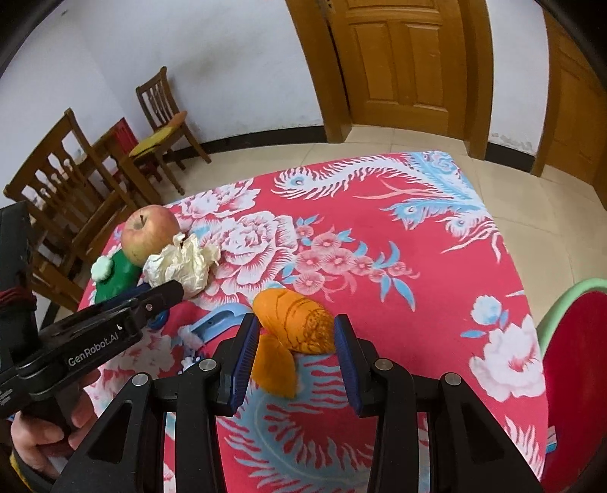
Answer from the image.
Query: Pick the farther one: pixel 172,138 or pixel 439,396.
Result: The farther one is pixel 172,138.
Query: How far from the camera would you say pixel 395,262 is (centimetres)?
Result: Somewhere near 16.1 cm.
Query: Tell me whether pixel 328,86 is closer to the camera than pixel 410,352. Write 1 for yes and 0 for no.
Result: 0
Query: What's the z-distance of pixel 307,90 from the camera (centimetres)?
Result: It's about 108.8 cm away.
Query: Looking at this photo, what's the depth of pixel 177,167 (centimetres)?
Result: Close to 189.7 cm.
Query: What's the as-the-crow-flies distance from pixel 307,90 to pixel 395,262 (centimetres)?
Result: Approximately 134.0 cm.
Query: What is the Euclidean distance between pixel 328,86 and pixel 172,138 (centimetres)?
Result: It's about 107.1 cm.
